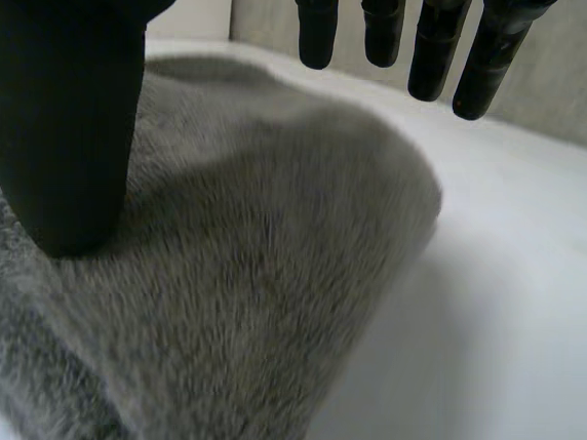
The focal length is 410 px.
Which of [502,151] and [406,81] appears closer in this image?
[502,151]

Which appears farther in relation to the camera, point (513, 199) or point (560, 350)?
point (513, 199)

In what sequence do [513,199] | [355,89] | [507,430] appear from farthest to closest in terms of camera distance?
1. [355,89]
2. [513,199]
3. [507,430]

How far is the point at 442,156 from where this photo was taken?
401mm

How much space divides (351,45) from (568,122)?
36.6 cm

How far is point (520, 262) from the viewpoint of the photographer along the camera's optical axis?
257 mm

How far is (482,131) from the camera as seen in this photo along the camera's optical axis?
50.7 cm

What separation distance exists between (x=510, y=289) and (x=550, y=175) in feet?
0.751

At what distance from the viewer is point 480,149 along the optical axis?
438 mm

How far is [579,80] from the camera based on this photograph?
49.7 centimetres

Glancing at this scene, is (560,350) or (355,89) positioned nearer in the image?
(560,350)

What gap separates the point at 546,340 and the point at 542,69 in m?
0.459

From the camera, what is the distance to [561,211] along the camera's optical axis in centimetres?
32.7

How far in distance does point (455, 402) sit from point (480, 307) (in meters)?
0.068

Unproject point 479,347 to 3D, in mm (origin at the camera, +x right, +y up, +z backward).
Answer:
(90, -62, -195)

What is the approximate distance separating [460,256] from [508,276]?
3.0cm

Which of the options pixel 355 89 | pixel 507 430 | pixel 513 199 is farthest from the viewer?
pixel 355 89

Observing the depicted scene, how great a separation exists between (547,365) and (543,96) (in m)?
0.467

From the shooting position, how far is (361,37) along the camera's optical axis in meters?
0.683

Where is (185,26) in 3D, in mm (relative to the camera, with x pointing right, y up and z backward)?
(-213, 383, -787)

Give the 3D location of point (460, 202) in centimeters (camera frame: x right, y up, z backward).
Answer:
(13.1, 1.4, -31.3)

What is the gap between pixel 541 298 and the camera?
23.0 cm

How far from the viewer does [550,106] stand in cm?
52.7
